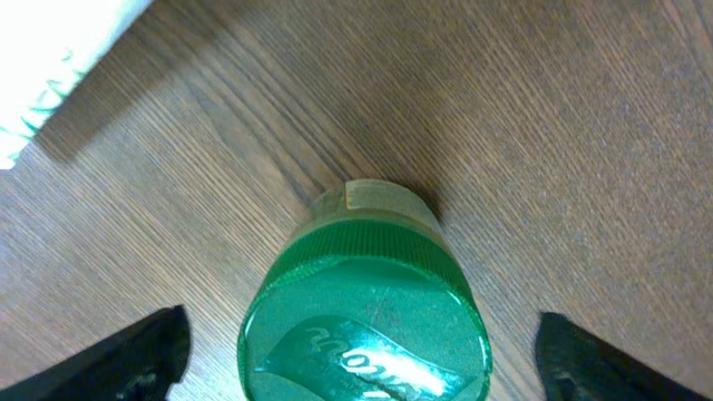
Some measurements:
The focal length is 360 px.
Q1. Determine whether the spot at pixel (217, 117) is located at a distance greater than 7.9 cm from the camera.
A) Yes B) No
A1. A

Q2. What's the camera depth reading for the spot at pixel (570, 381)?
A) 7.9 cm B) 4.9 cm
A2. A

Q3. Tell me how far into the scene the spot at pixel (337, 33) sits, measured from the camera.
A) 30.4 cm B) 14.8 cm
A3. B

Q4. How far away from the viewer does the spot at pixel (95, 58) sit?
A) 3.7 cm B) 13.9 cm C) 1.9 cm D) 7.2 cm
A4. B

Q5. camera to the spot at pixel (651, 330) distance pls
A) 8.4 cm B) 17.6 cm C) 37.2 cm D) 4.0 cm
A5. B

